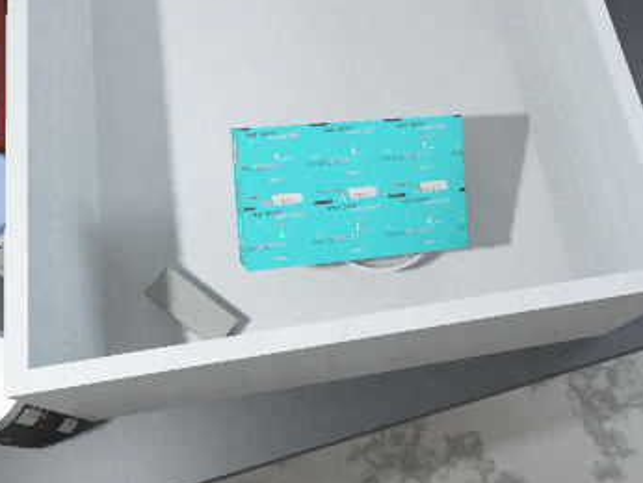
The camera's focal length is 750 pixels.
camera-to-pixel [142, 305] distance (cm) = 60.3
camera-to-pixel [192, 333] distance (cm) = 59.6
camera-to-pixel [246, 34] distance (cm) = 67.7
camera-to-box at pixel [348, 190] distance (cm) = 52.5
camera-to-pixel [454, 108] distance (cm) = 65.4
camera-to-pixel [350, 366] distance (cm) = 53.1
